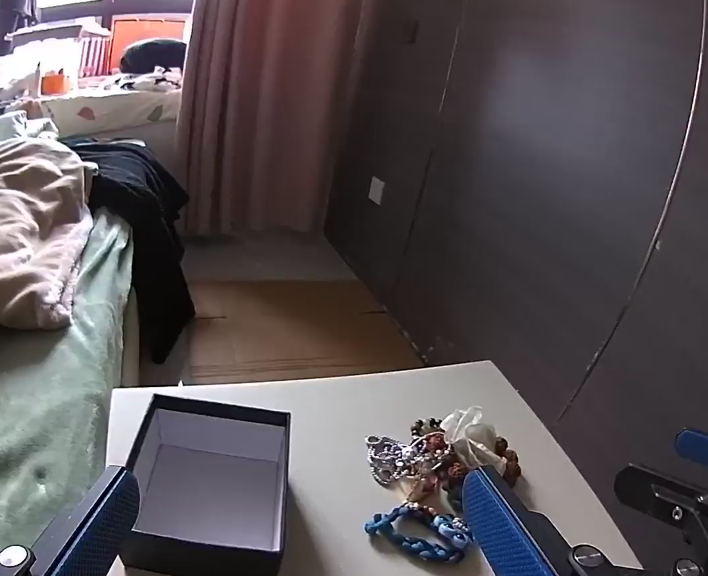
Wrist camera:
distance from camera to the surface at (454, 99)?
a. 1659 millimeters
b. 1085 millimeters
b.
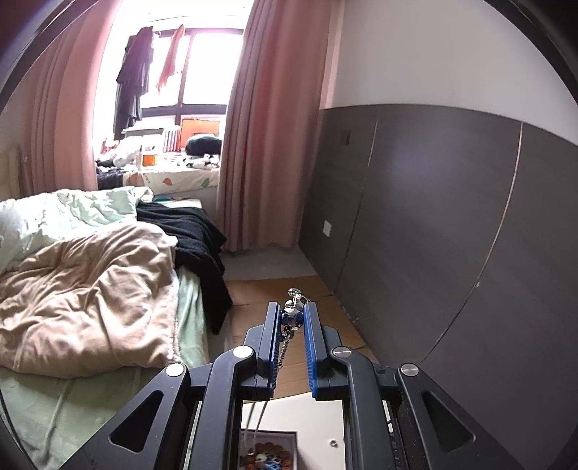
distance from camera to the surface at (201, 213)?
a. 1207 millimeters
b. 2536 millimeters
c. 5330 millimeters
a.
